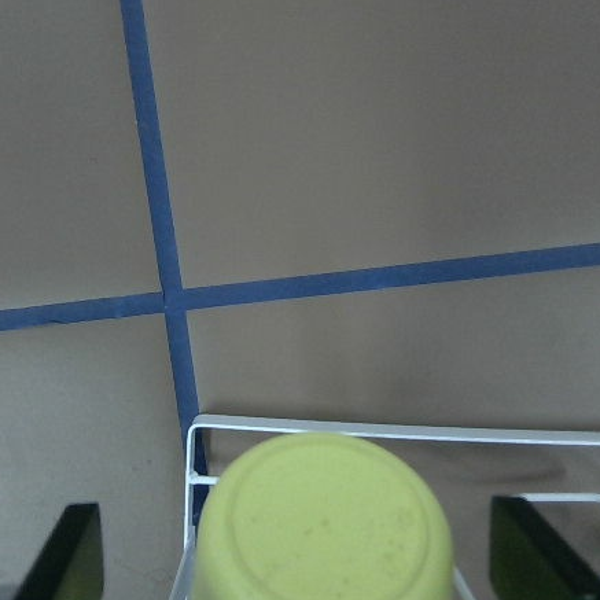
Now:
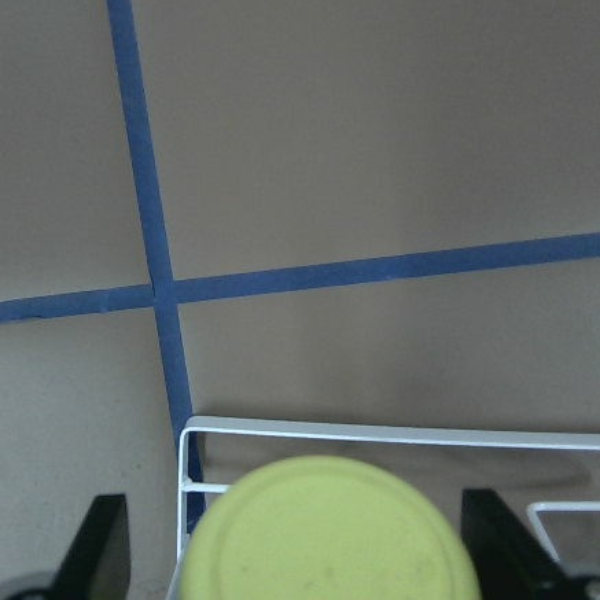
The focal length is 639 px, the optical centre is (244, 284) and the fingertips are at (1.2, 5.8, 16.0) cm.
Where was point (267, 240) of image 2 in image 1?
[269, 252]
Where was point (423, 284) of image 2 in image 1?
[412, 293]
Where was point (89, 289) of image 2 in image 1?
[105, 296]
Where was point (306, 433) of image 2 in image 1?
[304, 429]
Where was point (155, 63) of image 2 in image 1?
[167, 81]
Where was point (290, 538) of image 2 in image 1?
[292, 494]
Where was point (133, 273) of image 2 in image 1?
[146, 282]
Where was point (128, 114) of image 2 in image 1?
[141, 127]
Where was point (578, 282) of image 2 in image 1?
[553, 291]
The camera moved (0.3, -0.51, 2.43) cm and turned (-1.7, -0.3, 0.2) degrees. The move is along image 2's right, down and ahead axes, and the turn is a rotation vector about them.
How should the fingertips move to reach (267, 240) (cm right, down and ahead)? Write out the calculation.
In image 1: (269, 252)
Lens distortion: small
With the camera's turn undone = (269, 252) rotated by (1.7, 0.3, -0.2) degrees = (272, 233)
Parallax in y = 233 − 240 = -7 px, too small to triangulate
Estimated depth ≈ 26.6 cm
Right of the camera = (x − centre x) × depth ÷ focal length = (267 − 244) × 26.6 ÷ 639 = 1.0 cm
Down from the camera = (y − centre y) × depth ÷ focal length = (240 − 284) × 26.6 ÷ 639 = -1.8 cm
Offset = (right, down, depth) − fingertips = (1.0, -1.8, 26.6) − (1.2, 5.8, 16.0) = (-0.2, -7.6, 10.6) cm
Between the fingers? no
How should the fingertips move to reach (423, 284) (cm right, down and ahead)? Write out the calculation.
In image 1: (412, 293)
Lens distortion: small
With the camera's turn undone = (412, 293) rotated by (1.7, 0.3, -0.2) degrees = (416, 273)
Parallax in y = 273 − 284 = -11 px
Pixels from centre = 273 − 284 = -11 px
Depth = (focal length × move down − pixels from centre × move ahead) ÷ parallax = (639 × (-0.51) − (-11) × 2.43) ÷ (-11) = (-325.89 − (-26.73)) ÷ (-11) = -299.16 ÷ (-11) = 27.2 cm
Right of the camera = (x − centre x) × depth ÷ focal length = (423 − 244) × 27.2 ÷ 639 = 7.6 cm
Down from the camera = (y − centre y) × depth ÷ focal length = (284 − 284) × 27.2 ÷ 639 = 0.0 cm
Offset = (right, down, depth) − fingertips = (7.6, 0.0, 27.2) − (1.2, 5.8, 16.0) = (6.4, -5.8, 11.2) cm
Between the fingers? no
